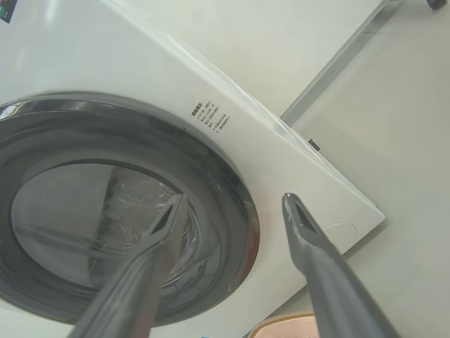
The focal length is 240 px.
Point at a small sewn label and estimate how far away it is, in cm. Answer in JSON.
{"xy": [207, 111], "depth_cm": 32.7}
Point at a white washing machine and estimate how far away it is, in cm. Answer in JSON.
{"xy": [92, 121], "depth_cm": 29.2}
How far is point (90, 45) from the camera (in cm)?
26.6
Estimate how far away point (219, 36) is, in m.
0.770
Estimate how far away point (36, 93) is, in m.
0.280
